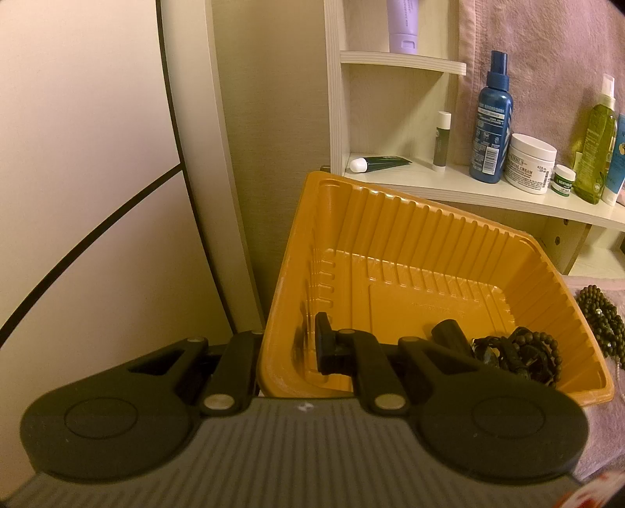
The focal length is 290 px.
Please compare the point at 270,201 and the point at 471,341 and say which is nearer to the camera. Tell me briefly.
=> Pretty sure it's the point at 471,341.
What is the distance between the camera and the pale wall at 78,156? Tell me briefly.
=> Around 19.7 cm.
Could you estimate how far the orange plastic tray at 391,235 is from the camera? Tell me briefly.
=> Somewhere near 26.7 cm.
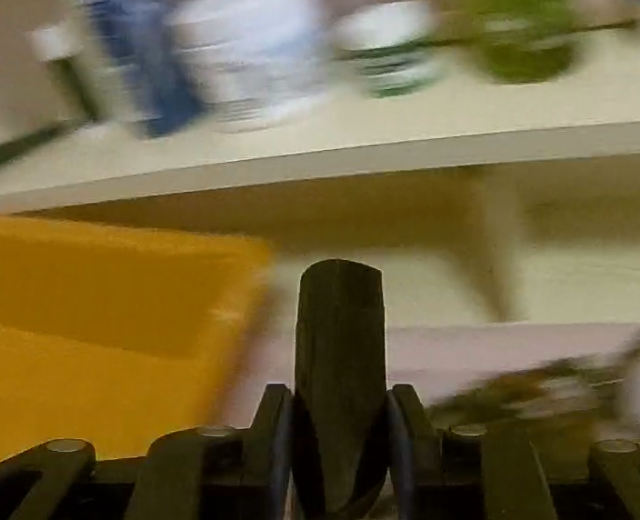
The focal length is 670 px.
What is the distance between the camera and the white shelf at 431,146? Tell me briefly.
=> Around 24.8 cm.
Could you estimate how far the point at 206,485 is from the camera? Tell me briefly.
=> Somewhere near 8.3 cm.
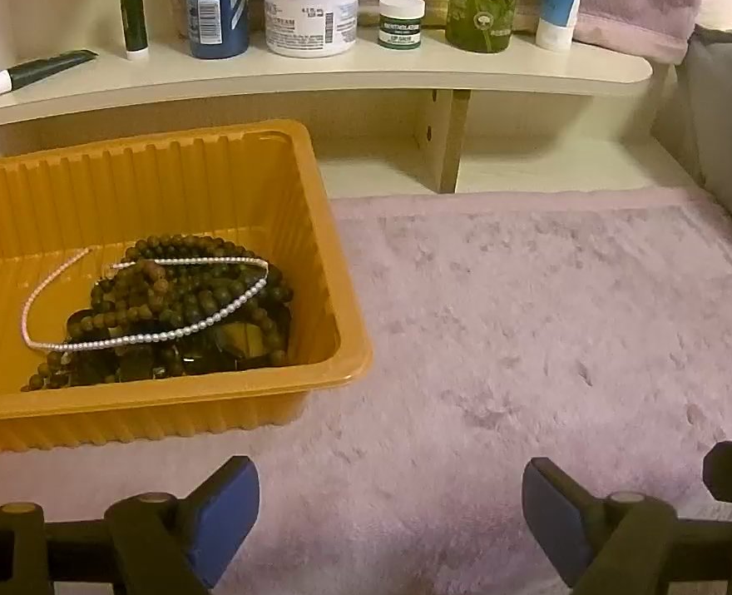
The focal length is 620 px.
What is the distance between the camera and the cream shelf at 324,74? Tell me briefly.
=> Around 37.0 cm.
Could you estimate how far the point at 480,531 is from the camera? Tell me briefly.
=> Somewhere near 25.1 cm.
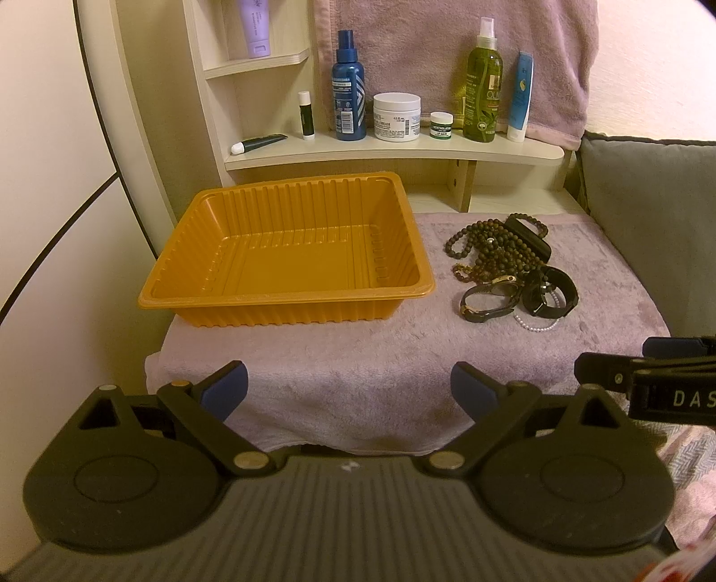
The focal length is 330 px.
What is the distance between the camera and the black watch at 553,293? Tell me briefly.
=> Around 32.9 cm.
Could you estimate how far the point at 268,264 is from the camera? Tell me briefly.
=> Somewhere near 38.7 cm.
